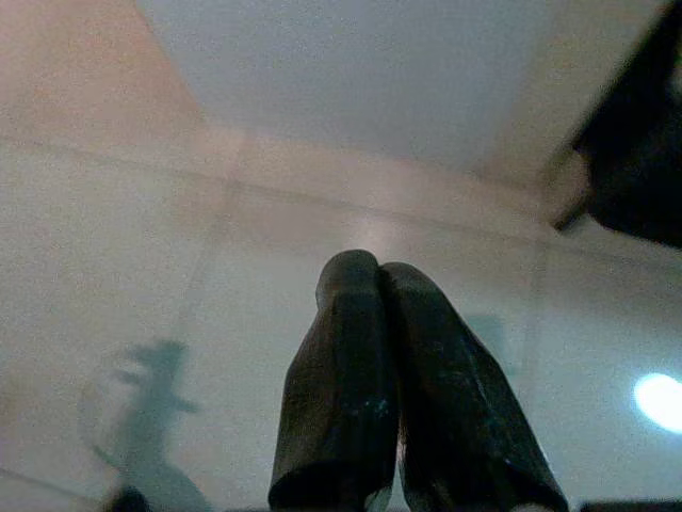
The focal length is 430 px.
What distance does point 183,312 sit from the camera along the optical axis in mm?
738

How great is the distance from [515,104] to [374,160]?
293mm

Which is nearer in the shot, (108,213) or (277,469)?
(277,469)

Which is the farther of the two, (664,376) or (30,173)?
(30,173)

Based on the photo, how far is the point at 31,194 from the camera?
82.6cm

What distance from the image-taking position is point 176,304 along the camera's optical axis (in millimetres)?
744

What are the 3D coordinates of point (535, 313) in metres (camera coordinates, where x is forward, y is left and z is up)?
(0.711, -0.320, -0.099)

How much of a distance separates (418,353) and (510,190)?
81.5cm

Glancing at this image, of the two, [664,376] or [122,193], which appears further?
[122,193]

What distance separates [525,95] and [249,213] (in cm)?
49.2

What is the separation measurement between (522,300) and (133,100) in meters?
0.849

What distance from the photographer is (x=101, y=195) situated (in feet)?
2.685

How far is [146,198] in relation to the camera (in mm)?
812

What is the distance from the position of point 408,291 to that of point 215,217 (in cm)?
76.4

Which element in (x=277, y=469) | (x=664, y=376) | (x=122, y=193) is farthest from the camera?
(x=122, y=193)

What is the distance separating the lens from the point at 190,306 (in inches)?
29.18

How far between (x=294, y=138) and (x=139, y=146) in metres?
0.310

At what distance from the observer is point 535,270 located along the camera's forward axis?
0.746 metres

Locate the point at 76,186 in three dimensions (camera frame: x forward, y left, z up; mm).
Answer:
(827, 515, 130)

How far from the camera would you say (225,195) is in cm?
80.8

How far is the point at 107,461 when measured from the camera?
2.180ft

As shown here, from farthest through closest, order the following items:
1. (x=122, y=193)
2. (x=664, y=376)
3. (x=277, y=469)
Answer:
(x=122, y=193) > (x=664, y=376) > (x=277, y=469)

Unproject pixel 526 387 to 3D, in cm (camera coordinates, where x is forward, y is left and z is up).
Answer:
(66.1, -28.4, -20.7)
